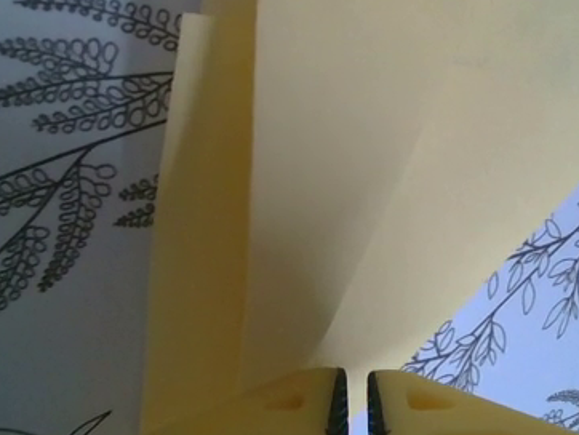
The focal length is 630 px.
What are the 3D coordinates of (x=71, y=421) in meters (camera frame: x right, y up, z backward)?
(-0.029, -0.027, -0.088)

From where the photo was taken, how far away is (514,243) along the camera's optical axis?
116 millimetres

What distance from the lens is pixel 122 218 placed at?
83 millimetres

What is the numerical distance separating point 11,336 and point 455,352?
0.07m

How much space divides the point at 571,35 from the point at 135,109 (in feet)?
0.26

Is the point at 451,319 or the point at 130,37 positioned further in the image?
the point at 451,319

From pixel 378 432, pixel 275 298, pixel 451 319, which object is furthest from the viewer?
pixel 451 319

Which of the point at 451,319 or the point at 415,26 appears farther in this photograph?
the point at 451,319

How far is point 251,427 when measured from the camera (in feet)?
0.24

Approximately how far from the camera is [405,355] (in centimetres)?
10.9

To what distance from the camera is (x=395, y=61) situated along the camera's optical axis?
0.09m

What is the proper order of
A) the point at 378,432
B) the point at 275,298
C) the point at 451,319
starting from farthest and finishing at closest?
the point at 451,319 → the point at 275,298 → the point at 378,432

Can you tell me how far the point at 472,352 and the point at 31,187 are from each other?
0.08 meters

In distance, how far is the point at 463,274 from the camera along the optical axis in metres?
0.11

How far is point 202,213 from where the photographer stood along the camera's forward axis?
8.6 centimetres

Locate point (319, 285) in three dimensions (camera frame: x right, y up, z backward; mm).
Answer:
(5, -10, -95)

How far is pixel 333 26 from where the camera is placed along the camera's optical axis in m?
0.09

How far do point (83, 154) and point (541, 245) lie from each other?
3.38 inches

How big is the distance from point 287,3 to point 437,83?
0.093ft

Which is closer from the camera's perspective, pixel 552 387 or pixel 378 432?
pixel 378 432

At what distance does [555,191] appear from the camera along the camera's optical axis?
0.382 feet

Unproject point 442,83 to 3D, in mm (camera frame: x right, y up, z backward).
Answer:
(25, 21, -97)
